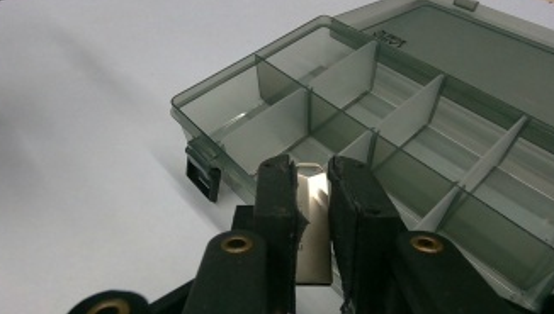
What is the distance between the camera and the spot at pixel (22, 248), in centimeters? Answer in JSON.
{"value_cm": 20}
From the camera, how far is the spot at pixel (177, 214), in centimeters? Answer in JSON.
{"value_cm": 21}
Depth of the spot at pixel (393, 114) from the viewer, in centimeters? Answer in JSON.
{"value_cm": 19}
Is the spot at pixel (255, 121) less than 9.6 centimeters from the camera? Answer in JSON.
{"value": false}
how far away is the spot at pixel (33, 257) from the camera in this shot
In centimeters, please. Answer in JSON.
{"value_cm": 20}
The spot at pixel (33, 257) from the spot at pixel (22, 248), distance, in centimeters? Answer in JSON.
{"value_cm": 1}
